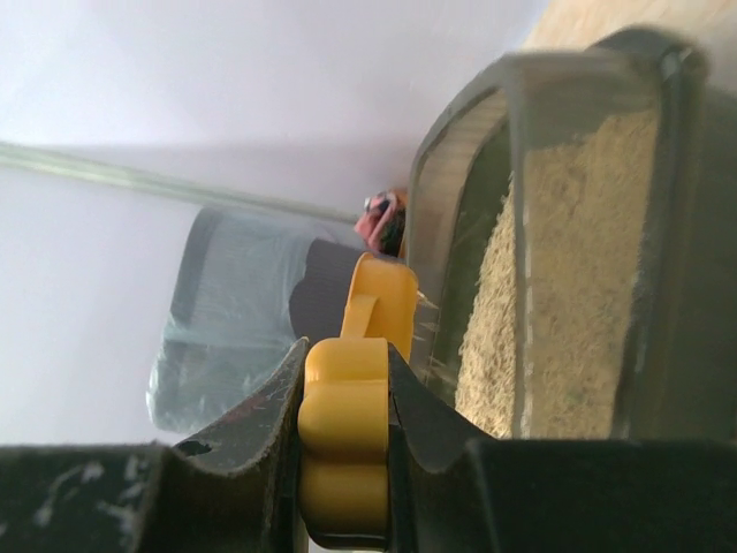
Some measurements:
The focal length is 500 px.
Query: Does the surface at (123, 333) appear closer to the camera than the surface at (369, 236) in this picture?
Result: No.
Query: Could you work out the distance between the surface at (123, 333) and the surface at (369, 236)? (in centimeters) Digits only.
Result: 54.3
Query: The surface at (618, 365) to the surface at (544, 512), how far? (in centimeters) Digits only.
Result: 16.6
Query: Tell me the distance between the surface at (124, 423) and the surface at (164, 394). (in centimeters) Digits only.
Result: 57.3
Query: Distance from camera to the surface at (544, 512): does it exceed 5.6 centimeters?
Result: No.
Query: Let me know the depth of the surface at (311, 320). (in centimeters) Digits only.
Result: 47.7
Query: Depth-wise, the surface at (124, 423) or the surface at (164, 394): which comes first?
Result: surface at (164, 394)
